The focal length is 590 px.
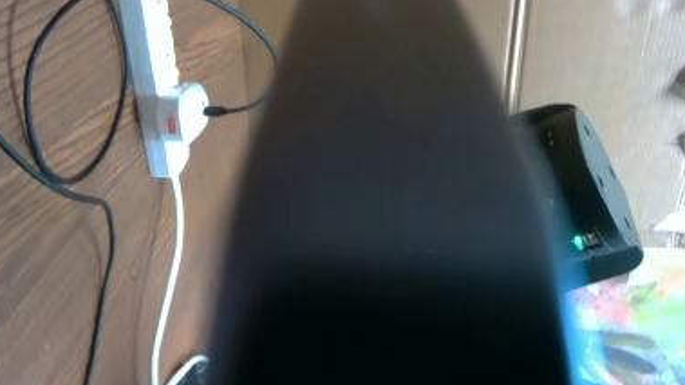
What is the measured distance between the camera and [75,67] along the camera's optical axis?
45.5 centimetres

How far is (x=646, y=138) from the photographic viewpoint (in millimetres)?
954

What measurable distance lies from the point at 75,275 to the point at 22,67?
6.88 inches

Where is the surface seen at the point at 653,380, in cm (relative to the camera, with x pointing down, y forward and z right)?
(37.1, 120.7, 61.6)

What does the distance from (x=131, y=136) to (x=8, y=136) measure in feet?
0.596

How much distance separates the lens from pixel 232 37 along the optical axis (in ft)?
2.864

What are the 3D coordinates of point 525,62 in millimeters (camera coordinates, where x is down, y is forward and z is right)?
(-202, 907, 282)

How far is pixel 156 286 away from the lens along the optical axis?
25.10 inches

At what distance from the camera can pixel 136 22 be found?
52.6cm

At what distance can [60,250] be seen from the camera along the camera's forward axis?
0.451 meters

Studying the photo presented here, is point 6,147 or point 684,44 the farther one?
point 684,44

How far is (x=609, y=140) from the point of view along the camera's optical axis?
3.149ft

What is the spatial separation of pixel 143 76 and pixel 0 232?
0.733 feet

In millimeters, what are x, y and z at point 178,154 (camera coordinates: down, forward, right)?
(-40, 605, -171)

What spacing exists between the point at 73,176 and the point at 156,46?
0.159 m

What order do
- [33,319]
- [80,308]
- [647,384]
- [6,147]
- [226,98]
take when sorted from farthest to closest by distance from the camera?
[647,384] → [226,98] → [80,308] → [33,319] → [6,147]

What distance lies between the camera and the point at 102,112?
0.502m

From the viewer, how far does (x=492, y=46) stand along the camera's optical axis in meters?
0.898

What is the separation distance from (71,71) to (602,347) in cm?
109.7

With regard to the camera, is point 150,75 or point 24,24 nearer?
point 24,24

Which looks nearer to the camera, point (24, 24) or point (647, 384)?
point (24, 24)

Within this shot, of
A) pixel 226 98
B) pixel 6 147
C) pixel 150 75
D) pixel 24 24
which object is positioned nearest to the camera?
pixel 6 147

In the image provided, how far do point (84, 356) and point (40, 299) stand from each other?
90mm
